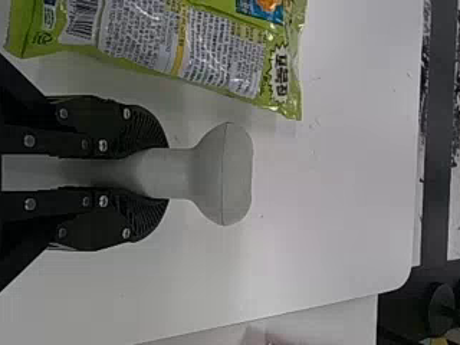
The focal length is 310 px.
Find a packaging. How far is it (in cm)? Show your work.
Pixel: (217, 43)
Edge pixels: (6, 45), (296, 59)
Size in the image = sqrt((296 - 6)^2 + (59 - 45)^2) = 290 px
Physical size: about 22.6 cm
Depth = focal length * physical size / size in the image = 310 * 22.6 / 290 = 24.2 cm
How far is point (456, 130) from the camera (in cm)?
208.8
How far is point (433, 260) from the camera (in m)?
1.932
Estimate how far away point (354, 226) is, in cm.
40.2
